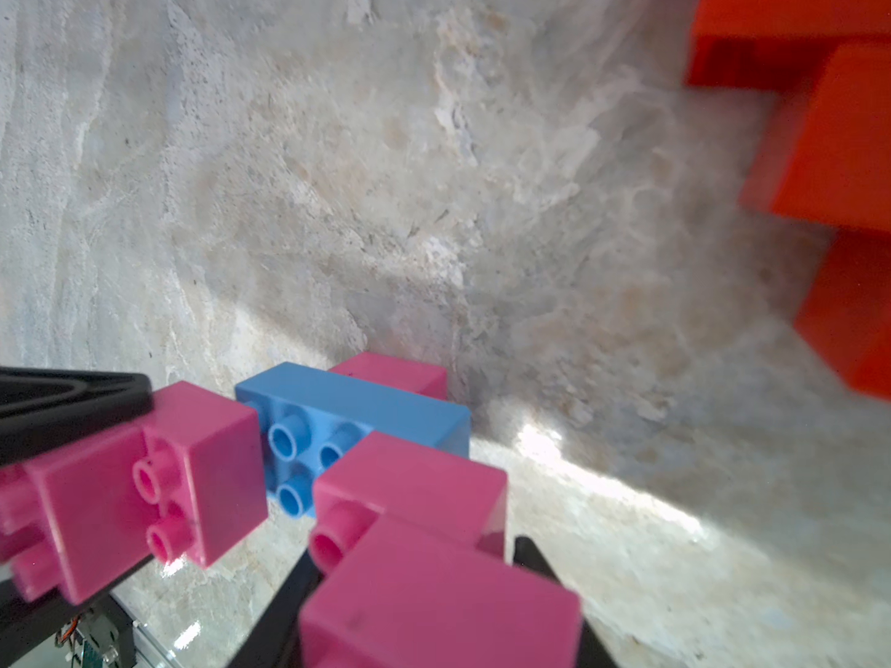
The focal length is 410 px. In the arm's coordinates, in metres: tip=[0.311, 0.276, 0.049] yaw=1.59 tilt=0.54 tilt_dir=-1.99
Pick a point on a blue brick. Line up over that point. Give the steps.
Blue brick: at (322, 410)
Where the gripper would land: (490, 474)
Gap right in the picture ≈ -0.026 m
Gap up in the picture ≈ 0.031 m
Picture right, in the arm's axes = (cos(yaw), sin(yaw)) = (cos(1.59), sin(1.59)) = (-0.019, 1.000)
Picture up, in the arm's axes = (-sin(yaw), cos(yaw)) = (-1.000, -0.019)
Move = gap right × picture right + gap up × picture up = -0.026 × (-0.019, 1.000) + 0.031 × (-1.000, -0.019) = (-0.031, -0.027) m
Target = tip + move = (0.311, 0.276) + (-0.031, -0.027) = (0.280, 0.249) m
Length of the move = √((-0.031)² + (-0.027)²) = 0.041 m
Lined up before moving (within 0.02 m)? 0.041 ≥ 0.02, so no
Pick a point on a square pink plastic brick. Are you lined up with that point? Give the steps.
Square pink plastic brick: at (404, 374)
Where the gripper would land: (490, 474)
Gap right in the picture ≈ -0.025 m
Gap up in the picture ≈ 0.028 m
Picture right, in the arm's axes = (cos(yaw), sin(yaw)) = (cos(1.59), sin(1.59)) = (-0.019, 1.000)
Picture up, in the arm's axes = (-sin(yaw), cos(yaw)) = (-1.000, -0.019)
Move = gap right × picture right + gap up × picture up = -0.025 × (-0.019, 1.000) + 0.028 × (-1.000, -0.019) = (-0.028, -0.026) m
Target = tip + move = (0.311, 0.276) + (-0.028, -0.026) = (0.283, 0.250) m
Length of the move = √((-0.028)² + (-0.026)²) = 0.038 m
Lined up (within 0.02 m)? 0.038 ≥ 0.02, so no
